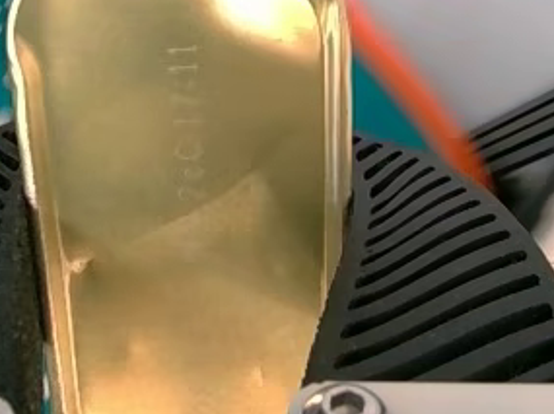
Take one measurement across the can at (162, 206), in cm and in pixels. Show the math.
True size ≈ 4.6 cm
Edge pixels: (33, 216), (349, 192)
Size in pixels = √((349 − 33)² + (216 − 192)²) = 317 px
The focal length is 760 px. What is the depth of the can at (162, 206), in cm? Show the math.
Distance = focal length × true size ÷ size in pixels = 760 × 4.6 ÷ 317 = 11.0 cm
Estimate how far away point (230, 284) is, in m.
0.115
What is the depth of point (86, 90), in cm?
10.6
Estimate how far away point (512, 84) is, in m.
0.435
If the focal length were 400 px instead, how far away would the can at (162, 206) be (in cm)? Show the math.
Distance = focal length × true size ÷ size in pixels = 400 × 4.6 ÷ 317 = 5.8 cm
